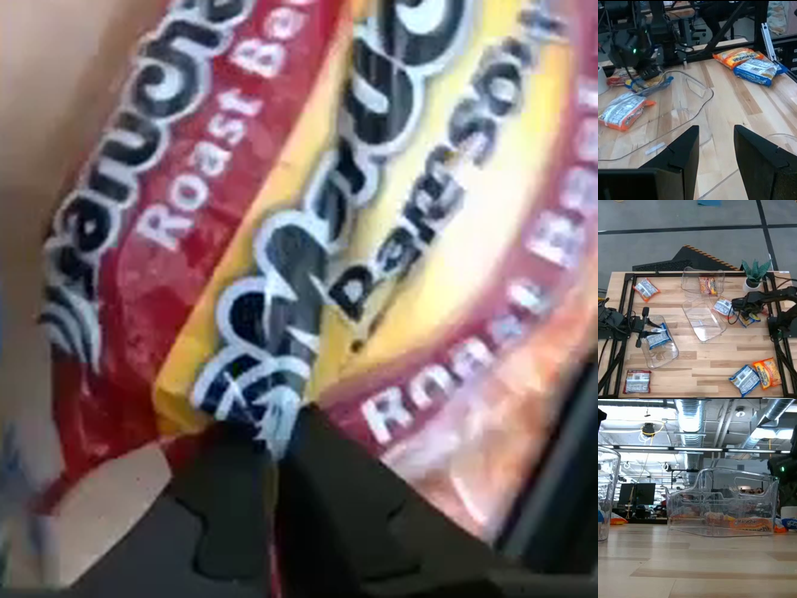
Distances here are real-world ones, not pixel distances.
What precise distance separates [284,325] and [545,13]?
0.073 metres

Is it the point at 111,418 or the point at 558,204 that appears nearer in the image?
the point at 111,418

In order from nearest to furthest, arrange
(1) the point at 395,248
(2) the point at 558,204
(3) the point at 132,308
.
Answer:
(3) the point at 132,308
(1) the point at 395,248
(2) the point at 558,204

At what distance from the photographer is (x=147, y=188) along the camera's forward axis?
9.5cm

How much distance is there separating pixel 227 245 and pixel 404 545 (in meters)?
0.044

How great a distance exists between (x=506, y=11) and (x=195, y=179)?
6.0cm

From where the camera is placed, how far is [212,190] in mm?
96

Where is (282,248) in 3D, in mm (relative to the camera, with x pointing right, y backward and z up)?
(-3, -98, 6)

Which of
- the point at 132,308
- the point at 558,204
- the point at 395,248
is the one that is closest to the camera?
the point at 132,308

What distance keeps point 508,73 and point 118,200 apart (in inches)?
2.64

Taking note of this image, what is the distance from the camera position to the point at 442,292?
0.128 meters

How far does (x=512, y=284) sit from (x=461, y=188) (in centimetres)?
2.3

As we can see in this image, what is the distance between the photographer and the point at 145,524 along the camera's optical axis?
0.222 ft

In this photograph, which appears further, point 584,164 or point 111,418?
point 584,164

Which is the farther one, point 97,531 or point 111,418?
point 97,531

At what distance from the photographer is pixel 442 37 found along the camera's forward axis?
4.53 inches

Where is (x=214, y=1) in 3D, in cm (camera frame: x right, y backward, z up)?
(-1.1, -10.1, 3.9)

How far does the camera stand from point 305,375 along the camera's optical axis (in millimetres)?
101

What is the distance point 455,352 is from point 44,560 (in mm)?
75

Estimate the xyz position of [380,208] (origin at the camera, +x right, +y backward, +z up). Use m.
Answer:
(0.011, -0.111, 0.013)

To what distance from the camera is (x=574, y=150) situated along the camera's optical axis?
0.142m

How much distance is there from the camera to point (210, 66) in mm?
99

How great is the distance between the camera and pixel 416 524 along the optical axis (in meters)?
0.070
